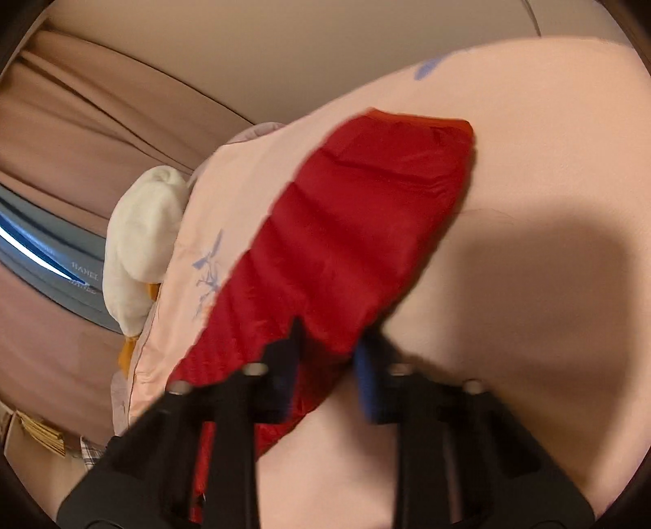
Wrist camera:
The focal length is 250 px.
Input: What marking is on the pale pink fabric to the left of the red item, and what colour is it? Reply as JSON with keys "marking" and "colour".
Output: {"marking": "small printed or stitched design", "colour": "blue"}
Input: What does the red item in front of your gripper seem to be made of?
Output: It seems to be made of soft, quilted fabric.
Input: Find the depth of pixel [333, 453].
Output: Roughly 3.7 inches
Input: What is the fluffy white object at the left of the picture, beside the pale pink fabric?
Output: Apparently a plush toy
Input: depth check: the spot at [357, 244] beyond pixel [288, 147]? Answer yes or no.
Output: No
